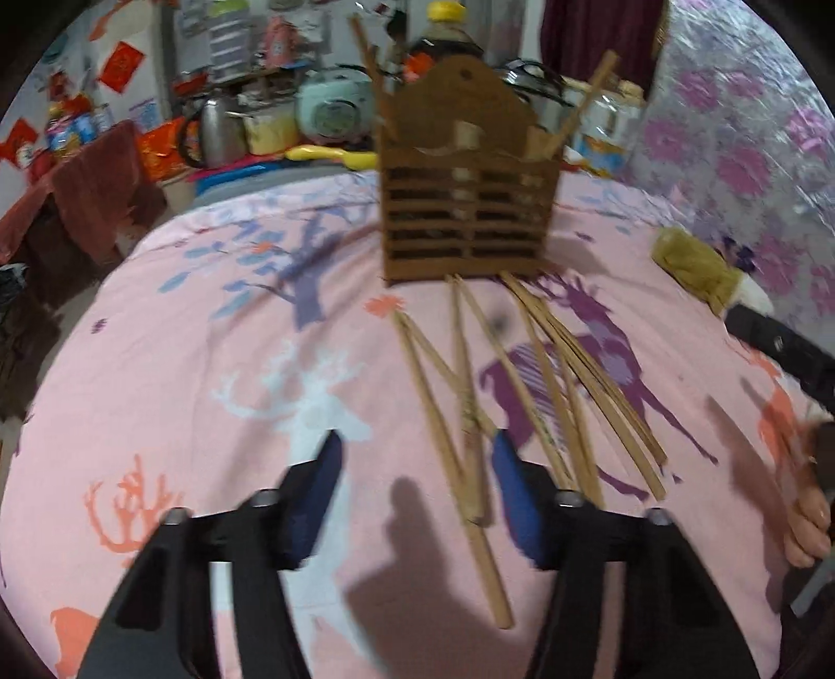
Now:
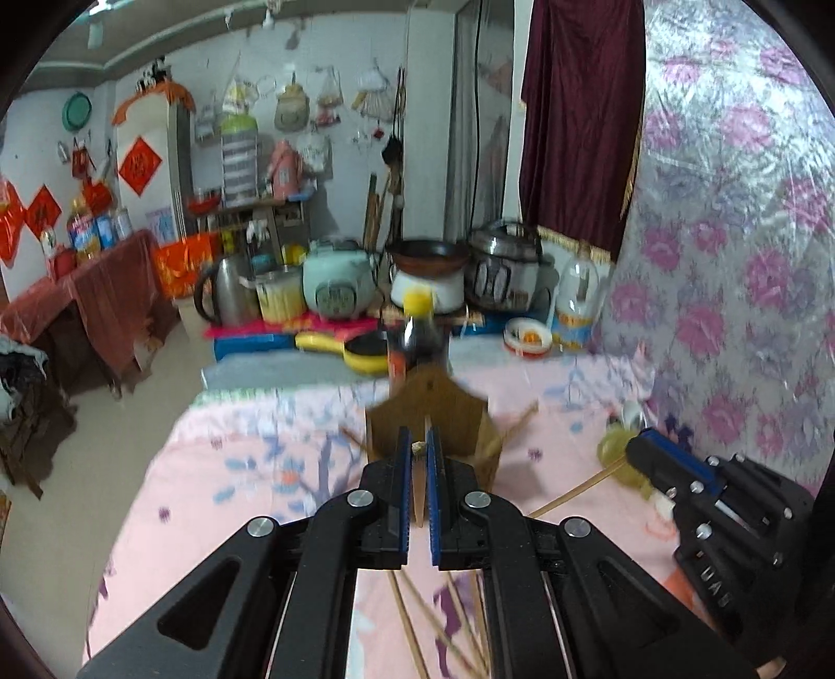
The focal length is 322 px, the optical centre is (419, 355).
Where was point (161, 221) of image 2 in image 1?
[145, 112]
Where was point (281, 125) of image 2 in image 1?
[274, 5]
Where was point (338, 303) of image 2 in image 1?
[338, 123]
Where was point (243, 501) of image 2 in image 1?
[198, 281]
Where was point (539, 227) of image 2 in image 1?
[561, 76]
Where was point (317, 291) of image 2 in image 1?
[314, 112]
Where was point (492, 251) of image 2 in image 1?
[510, 81]
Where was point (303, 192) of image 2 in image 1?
[299, 62]
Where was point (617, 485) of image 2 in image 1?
[683, 289]
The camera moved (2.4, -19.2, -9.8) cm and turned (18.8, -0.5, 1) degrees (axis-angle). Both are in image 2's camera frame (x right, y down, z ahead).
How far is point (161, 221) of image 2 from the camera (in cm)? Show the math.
Same point in image 1: (145, 112)
Lens distortion: too large to triangulate
Depth ≈ 152.7 cm
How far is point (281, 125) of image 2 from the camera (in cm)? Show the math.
Same point in image 1: (274, 5)
Lens distortion: too large to triangulate
Depth ≈ 163.7 cm
